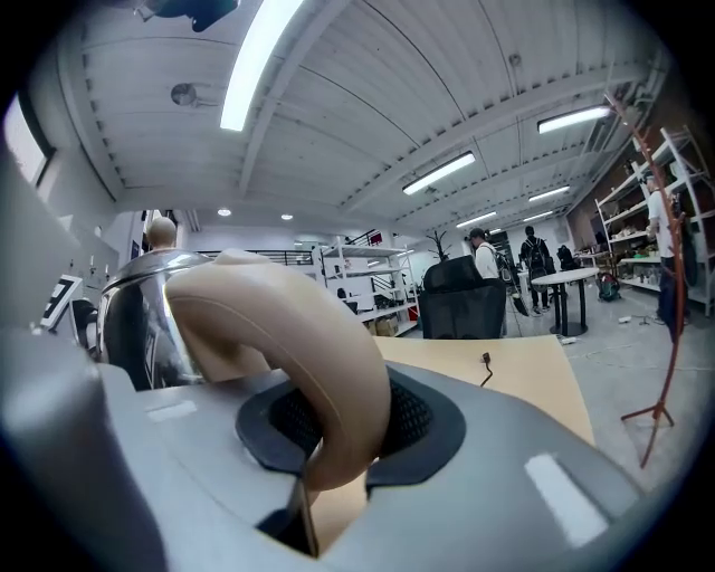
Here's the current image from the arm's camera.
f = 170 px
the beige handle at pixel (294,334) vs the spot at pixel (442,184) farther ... the spot at pixel (442,184)
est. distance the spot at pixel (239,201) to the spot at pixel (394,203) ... 2.17 meters
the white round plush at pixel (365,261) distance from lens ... no white round plush visible
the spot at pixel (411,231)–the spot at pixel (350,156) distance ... 2.31 meters
